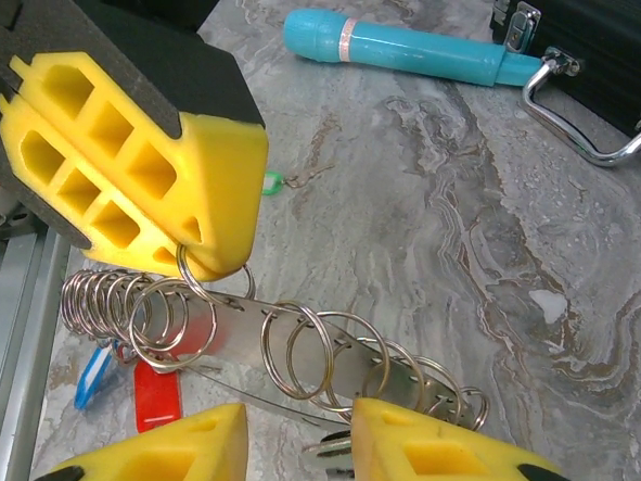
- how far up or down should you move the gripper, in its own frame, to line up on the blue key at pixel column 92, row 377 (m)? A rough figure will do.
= down: 0.08
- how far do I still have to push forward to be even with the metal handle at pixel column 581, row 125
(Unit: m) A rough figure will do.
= 0.27
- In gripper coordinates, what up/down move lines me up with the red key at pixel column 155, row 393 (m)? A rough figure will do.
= down: 0.09
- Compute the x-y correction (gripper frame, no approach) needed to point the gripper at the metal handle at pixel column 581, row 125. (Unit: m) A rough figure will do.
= right: 0.22, up: 0.03
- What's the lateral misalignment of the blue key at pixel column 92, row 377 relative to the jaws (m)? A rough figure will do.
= left: 0.11
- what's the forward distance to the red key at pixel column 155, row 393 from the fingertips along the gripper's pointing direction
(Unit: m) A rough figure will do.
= 0.11
